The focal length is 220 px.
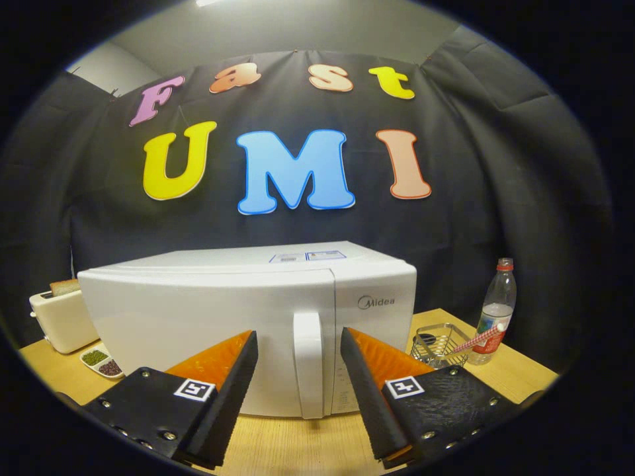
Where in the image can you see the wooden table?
(294, 449)

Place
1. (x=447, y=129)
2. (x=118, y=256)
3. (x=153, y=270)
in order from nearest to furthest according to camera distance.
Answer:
1. (x=153, y=270)
2. (x=118, y=256)
3. (x=447, y=129)

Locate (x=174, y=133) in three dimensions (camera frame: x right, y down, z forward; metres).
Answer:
(-0.499, -0.445, 0.567)

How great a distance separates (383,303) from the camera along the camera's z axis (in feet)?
0.521

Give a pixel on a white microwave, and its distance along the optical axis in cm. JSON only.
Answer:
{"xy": [215, 311], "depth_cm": 14.8}

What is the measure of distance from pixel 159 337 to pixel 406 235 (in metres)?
0.638

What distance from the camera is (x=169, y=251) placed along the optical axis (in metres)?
0.545

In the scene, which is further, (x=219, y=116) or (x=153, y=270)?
(x=219, y=116)

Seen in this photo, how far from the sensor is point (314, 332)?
13.6 cm

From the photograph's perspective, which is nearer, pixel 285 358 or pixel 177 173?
pixel 285 358

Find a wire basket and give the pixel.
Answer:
(440, 344)

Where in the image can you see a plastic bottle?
(493, 311)

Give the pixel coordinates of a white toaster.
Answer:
(61,317)

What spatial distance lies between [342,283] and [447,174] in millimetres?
707

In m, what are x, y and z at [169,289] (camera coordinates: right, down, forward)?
(-0.122, 0.048, 0.145)

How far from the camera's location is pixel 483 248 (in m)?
0.587

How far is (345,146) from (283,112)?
252 mm

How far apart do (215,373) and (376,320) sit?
0.418 feet

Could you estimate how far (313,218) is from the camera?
0.594 meters

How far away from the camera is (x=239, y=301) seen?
0.150 meters

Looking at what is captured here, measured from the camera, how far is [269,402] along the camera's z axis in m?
0.154

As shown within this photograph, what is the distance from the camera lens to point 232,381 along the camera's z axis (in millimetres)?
73
